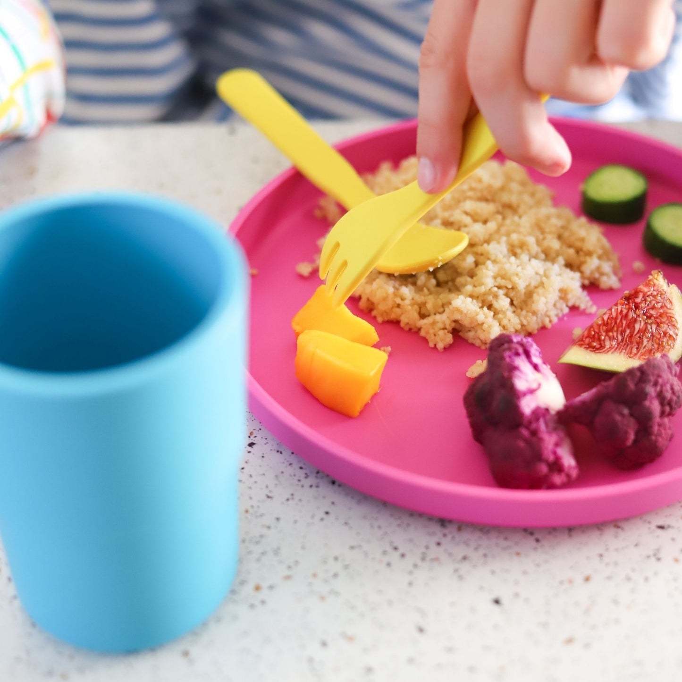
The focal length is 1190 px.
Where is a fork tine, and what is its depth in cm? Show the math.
Pixel: (345, 286)
Endpoints: (332, 307), (353, 271)
Apparent span = √((353 − 332)² + (307 − 271)²) = 42 px
Physical span ≈ 1.4 cm
Distance from the camera = focal length × physical span ÷ apparent span = 1190 × 1.4 ÷ 42 = 39.7 cm
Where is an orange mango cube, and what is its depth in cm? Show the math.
Pixel: (338, 370)
Endpoints: (297, 344), (374, 393)
Apparent span = √((374 − 297)² + (393 − 344)²) = 91 px
Physical span ≈ 3.1 cm
Distance from the camera = focal length × physical span ÷ apparent span = 1190 × 3.1 ÷ 91 = 40.5 cm
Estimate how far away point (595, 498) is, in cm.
36.0
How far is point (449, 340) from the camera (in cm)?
43.3
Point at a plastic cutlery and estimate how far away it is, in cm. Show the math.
Pixel: (331, 169)
Endpoints: (222, 75), (439, 265)
Apparent span = √((439 − 222)² + (265 − 75)²) = 288 px
Physical span ≈ 12.2 cm
Distance from the camera = focal length × physical span ÷ apparent span = 1190 × 12.2 ÷ 288 = 50.4 cm
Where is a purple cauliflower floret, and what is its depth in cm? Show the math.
Pixel: (520, 417)
Endpoints: (499, 337), (539, 487)
Apparent span = √((539 − 499)² + (487 − 337)²) = 155 px
Physical span ≈ 4.8 cm
Distance from the camera = focal length × physical span ÷ apparent span = 1190 × 4.8 ÷ 155 = 36.9 cm
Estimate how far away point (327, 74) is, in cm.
66.4
